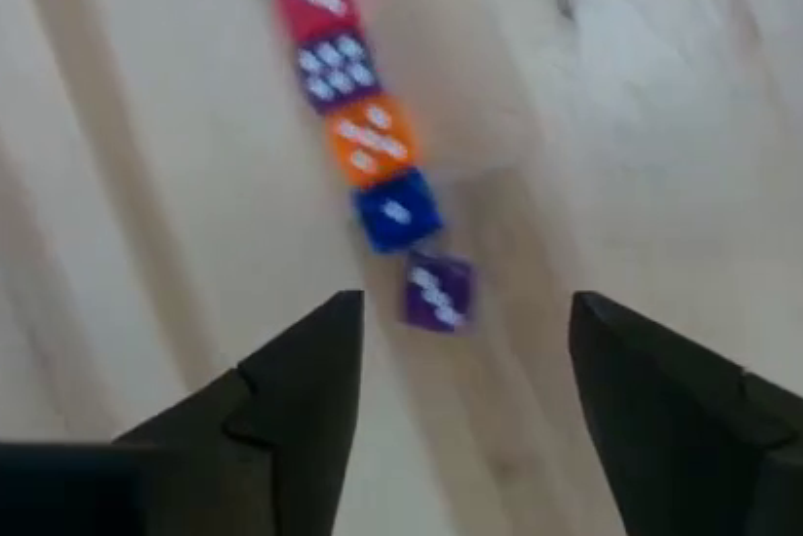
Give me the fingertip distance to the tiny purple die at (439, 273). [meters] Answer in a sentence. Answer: The tiny purple die at (439, 273) sits 0.012 metres from the gripper's fingertips.
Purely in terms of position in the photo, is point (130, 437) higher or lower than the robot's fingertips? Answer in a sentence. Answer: Point (130, 437) is lower in the photo.
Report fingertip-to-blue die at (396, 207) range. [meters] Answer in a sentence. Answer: The Euclidean distance from the gripper fingertips to the blue die at (396, 207) is 0.023 metres.
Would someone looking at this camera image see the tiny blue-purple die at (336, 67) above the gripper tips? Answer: Yes.
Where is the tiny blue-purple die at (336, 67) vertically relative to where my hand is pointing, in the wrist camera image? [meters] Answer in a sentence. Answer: On the wrist cam picture, the tiny blue-purple die at (336, 67) is away from where the fingers aim, vertically, by 0.039 metres up.
